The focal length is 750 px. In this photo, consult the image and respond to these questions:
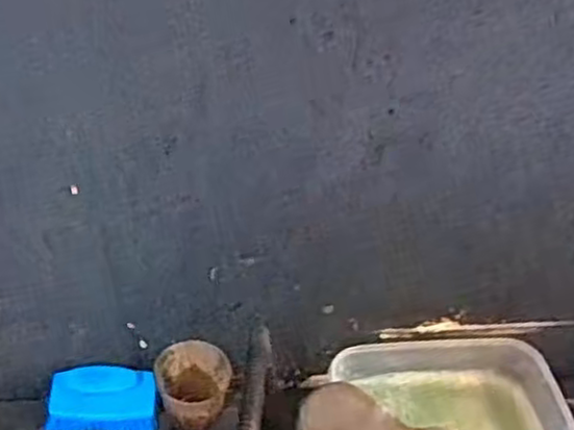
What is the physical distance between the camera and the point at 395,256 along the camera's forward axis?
70.2 cm

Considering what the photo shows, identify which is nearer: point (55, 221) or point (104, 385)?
point (55, 221)

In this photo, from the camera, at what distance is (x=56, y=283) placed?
66.1cm

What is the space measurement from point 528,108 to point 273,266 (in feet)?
0.78

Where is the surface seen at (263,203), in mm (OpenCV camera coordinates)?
(-21, -9, 622)

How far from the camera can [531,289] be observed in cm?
76.0

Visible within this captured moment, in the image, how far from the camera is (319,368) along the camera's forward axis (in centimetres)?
76.0

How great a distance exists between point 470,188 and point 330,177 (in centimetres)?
12.6

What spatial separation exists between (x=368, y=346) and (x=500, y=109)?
25.8cm

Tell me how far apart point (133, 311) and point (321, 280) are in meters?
0.18

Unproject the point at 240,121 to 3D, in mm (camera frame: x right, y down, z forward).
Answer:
(-36, -69, 561)

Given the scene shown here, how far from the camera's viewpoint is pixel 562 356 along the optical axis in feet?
2.68

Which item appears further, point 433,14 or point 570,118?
point 570,118

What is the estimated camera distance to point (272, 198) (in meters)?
0.62

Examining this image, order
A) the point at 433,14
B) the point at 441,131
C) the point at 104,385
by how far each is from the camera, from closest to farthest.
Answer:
the point at 433,14
the point at 441,131
the point at 104,385

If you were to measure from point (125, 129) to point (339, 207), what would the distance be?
191 mm

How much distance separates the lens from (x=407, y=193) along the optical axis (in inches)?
25.39

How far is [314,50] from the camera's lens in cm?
52.9

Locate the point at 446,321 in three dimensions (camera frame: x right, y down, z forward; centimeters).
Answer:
(15.2, 10.4, 75.7)

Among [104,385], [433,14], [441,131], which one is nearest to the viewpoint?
[433,14]

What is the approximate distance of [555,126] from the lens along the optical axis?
61.9 cm

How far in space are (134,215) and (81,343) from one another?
0.18 m

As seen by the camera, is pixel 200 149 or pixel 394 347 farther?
pixel 394 347
